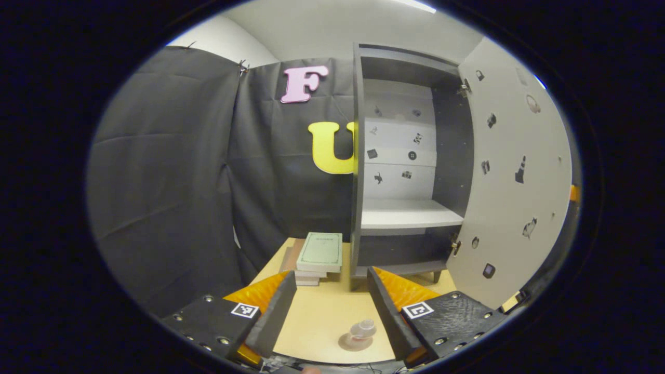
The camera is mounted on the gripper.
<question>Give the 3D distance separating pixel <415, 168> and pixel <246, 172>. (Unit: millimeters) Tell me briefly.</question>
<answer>A straight line from pixel <415, 168> to pixel <246, 172> would be 889 mm long.</answer>
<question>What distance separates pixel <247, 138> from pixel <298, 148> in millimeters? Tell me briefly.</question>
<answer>From pixel <247, 138> to pixel <298, 148> it is 322 mm.</answer>
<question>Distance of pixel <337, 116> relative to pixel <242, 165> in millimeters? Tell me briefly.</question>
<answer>The actual distance between pixel <242, 165> and pixel <337, 116> is close to 628 mm.</answer>
